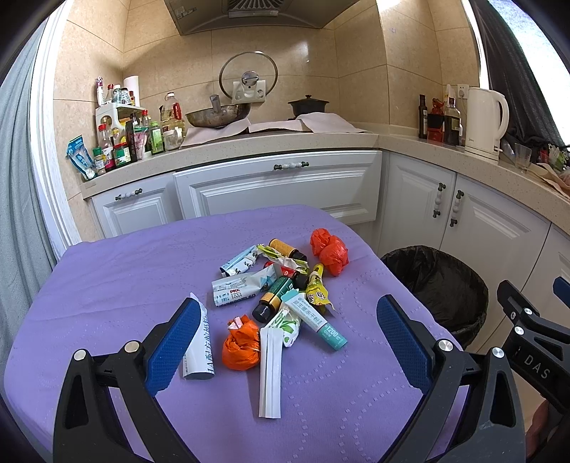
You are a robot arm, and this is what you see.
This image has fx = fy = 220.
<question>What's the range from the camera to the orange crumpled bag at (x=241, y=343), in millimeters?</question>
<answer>200 millimeters.</answer>
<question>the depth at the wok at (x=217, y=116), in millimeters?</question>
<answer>764 millimeters.</answer>
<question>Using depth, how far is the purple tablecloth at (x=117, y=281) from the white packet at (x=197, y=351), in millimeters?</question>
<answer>266 millimeters.</answer>
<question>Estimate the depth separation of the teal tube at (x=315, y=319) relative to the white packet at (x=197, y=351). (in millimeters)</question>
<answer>34 millimeters.</answer>
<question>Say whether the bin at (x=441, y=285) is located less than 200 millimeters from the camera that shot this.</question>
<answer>No.</answer>
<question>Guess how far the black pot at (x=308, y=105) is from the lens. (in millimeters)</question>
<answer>891 millimeters.</answer>
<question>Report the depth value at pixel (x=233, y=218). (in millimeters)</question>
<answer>503 millimeters.</answer>
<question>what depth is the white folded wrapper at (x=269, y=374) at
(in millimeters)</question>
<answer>172 millimeters.</answer>
